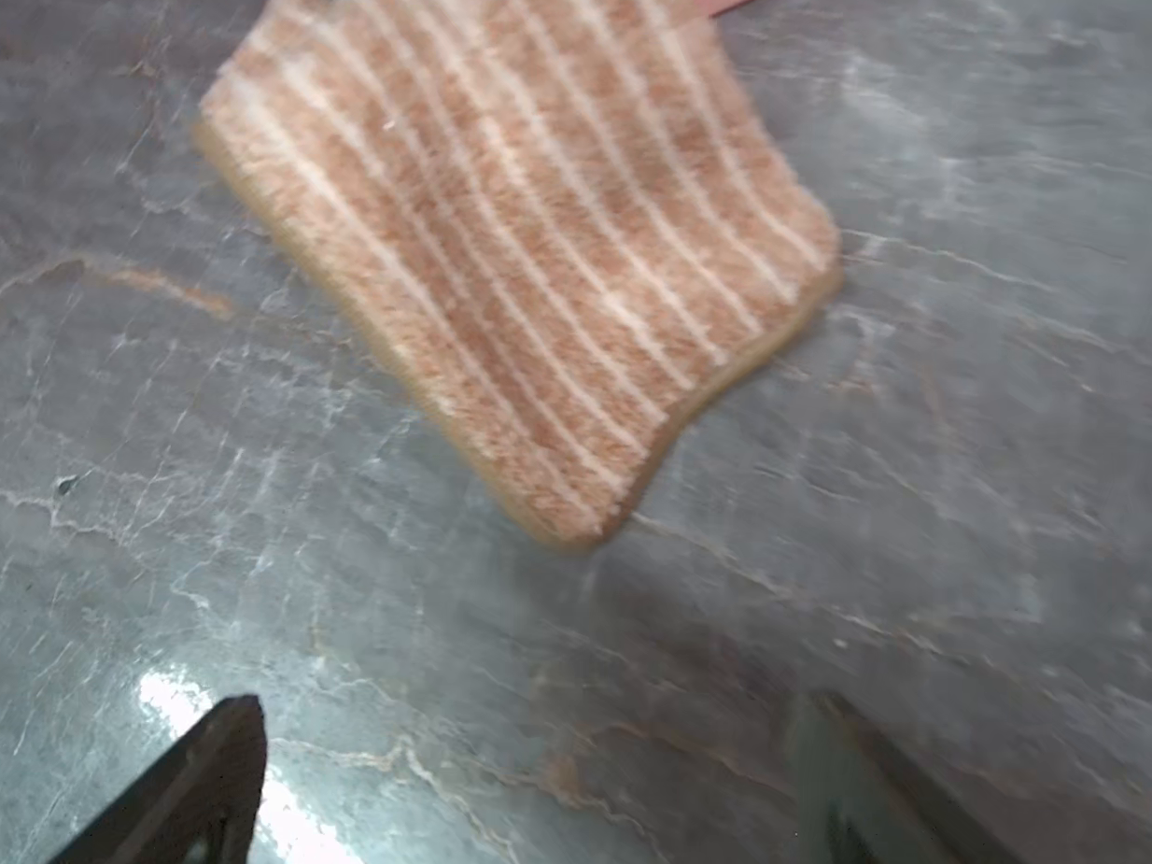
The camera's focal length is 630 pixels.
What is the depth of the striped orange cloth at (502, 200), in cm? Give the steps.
Physical size ≈ 12.8 cm
Edges: (358, 323), (710, 24)
Apparent size = √((710 - 358)² + (323 - 24)²) = 462 px
Distance = focal length × physical size / apparent size = 630 × 12.8 / 462 = 17.5 cm
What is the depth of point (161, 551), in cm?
20.9
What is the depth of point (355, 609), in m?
0.20
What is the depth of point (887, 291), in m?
0.22
